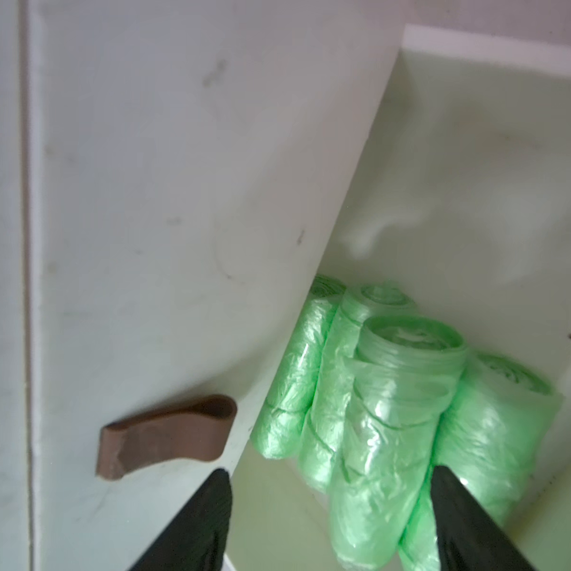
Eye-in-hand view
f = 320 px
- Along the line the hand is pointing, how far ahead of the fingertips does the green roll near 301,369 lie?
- Approximately 60 mm.
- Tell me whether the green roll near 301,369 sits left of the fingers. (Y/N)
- Y
